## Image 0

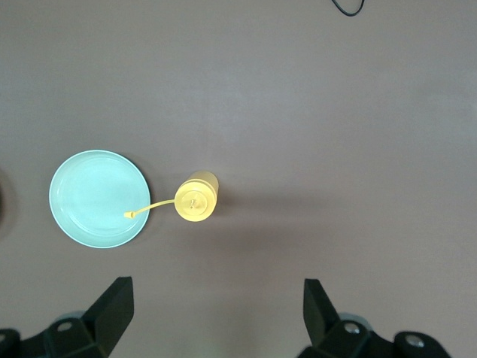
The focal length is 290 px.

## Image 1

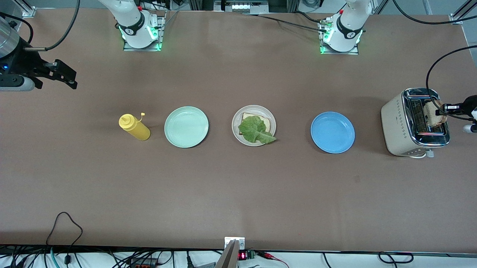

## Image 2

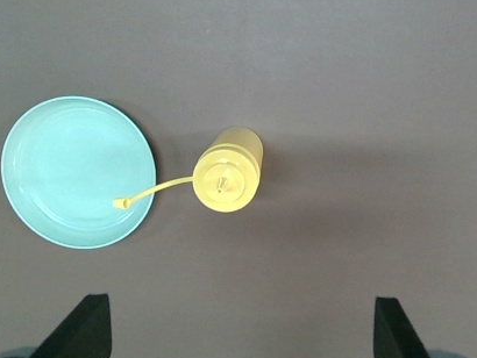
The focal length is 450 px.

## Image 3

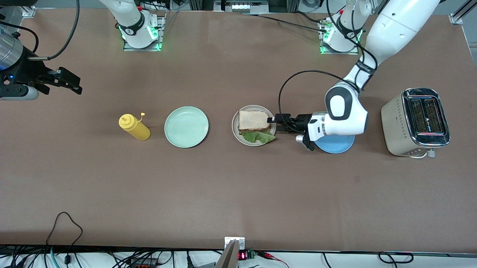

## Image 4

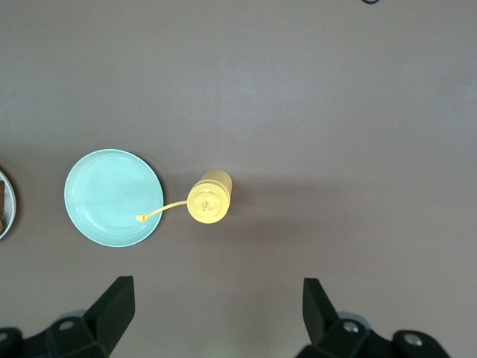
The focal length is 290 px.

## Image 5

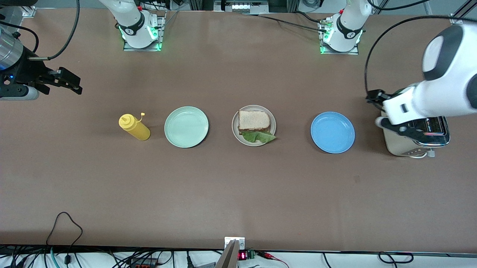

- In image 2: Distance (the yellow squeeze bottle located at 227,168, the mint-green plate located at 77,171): 11 inches
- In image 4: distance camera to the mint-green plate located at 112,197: 23 inches
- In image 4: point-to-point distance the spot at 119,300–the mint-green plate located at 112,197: 20 inches
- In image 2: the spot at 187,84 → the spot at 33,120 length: 8 inches
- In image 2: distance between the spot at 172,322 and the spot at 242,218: 7 inches
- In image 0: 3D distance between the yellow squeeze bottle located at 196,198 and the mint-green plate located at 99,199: 11 inches
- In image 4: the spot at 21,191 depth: 23 inches
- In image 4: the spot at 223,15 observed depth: 21 inches
